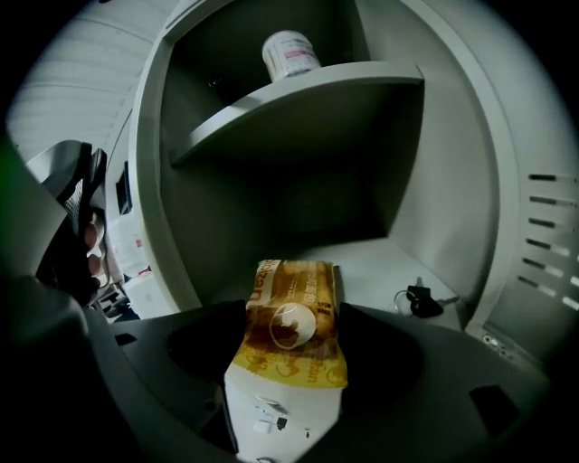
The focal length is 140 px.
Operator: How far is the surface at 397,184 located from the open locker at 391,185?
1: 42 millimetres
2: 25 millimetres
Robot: 2
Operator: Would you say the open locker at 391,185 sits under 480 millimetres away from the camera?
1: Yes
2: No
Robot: 1
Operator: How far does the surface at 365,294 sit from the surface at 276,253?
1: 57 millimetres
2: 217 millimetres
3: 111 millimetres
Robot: 2
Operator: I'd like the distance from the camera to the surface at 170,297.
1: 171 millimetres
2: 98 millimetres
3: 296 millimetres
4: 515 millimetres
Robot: 2
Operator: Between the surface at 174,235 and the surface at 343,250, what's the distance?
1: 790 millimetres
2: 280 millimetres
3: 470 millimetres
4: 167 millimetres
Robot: 2
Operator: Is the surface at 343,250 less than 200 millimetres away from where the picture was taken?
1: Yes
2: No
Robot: 2
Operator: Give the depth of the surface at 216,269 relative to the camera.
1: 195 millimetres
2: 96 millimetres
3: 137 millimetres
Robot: 1
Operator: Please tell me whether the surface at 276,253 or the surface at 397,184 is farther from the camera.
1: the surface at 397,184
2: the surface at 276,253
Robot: 2
